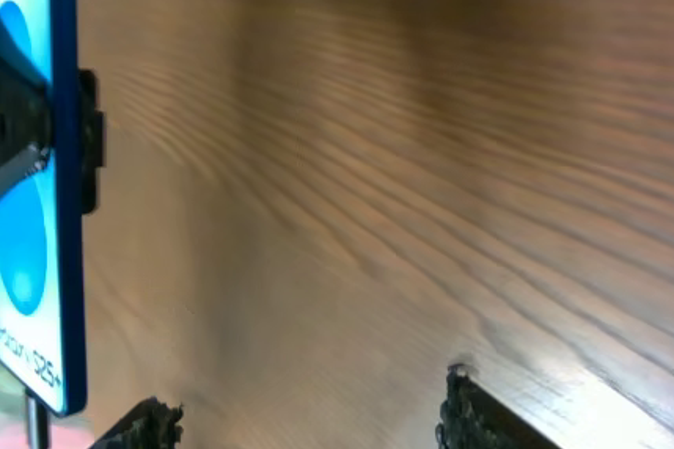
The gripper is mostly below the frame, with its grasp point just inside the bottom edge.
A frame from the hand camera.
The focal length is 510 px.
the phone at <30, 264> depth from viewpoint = 0.167 metres
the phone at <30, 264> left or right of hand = Left
